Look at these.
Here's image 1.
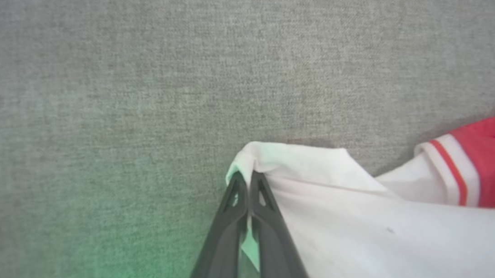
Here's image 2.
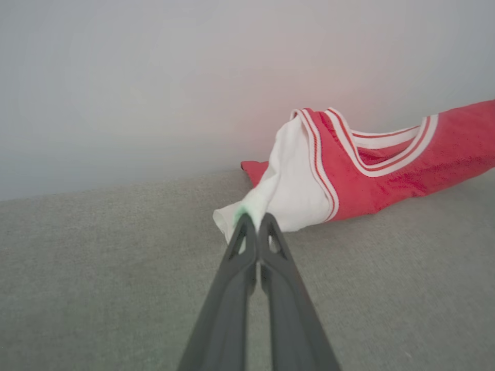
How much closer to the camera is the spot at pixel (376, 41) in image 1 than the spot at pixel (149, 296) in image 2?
9.8 cm
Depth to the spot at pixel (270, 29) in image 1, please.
10.2 cm
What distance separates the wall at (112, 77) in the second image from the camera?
27.0 cm
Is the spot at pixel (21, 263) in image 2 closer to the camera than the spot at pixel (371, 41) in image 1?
no
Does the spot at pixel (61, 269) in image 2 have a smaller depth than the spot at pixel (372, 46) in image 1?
no
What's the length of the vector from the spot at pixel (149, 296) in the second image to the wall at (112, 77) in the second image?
22.3 cm
